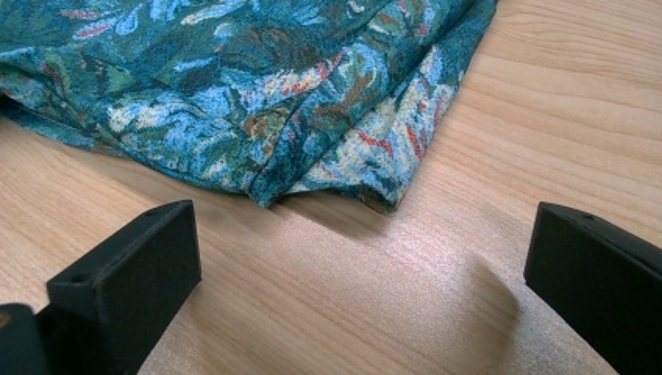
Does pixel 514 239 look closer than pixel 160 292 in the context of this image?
No

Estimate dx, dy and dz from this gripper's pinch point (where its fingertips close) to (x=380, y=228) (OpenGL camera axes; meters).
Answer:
(0.007, -0.007, 0.004)

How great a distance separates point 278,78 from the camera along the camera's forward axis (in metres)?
0.131

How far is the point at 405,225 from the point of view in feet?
0.358

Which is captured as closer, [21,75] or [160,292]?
[160,292]

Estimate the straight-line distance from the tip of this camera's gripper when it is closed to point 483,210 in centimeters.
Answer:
4.2

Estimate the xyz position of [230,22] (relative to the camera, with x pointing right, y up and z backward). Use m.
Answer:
(-0.043, 0.071, -0.146)

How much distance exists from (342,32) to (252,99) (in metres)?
0.049

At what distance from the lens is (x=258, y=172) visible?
3.81 inches

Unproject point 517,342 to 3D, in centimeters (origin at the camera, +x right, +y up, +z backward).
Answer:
(5.2, -4.3, -9.3)

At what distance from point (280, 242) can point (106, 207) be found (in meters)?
0.058

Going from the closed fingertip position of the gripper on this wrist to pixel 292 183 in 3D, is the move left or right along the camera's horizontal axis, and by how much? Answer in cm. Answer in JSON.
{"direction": "left", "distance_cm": 2.0}

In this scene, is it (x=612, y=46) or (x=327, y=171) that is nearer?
(x=327, y=171)

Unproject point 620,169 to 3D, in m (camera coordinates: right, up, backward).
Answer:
(0.106, 0.006, -0.123)

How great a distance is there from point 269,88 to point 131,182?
5.8 cm

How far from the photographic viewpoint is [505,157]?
0.124m

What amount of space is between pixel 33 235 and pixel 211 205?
0.176 feet

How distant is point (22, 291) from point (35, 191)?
34mm

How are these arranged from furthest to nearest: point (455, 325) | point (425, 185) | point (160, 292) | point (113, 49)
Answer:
point (113, 49) > point (425, 185) > point (455, 325) > point (160, 292)

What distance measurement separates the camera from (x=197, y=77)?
0.431 ft

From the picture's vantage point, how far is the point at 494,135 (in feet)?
0.423

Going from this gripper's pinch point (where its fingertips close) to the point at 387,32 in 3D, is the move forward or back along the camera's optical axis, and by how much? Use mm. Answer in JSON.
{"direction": "forward", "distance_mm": 19}

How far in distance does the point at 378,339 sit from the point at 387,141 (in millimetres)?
60

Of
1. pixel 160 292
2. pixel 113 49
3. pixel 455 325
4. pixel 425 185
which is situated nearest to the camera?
pixel 160 292

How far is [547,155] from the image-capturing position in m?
0.125

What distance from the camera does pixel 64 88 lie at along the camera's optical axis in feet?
0.332

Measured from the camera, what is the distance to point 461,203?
4.47 inches
